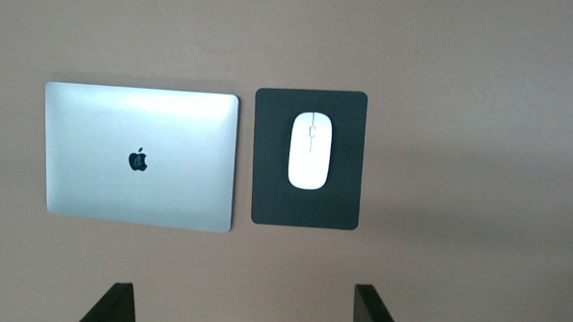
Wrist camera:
Q: Please find the distance between the mouse at pixel [313, 128] and the gripper's fingertips. In m, please. Leave out the unit.
A: 0.395
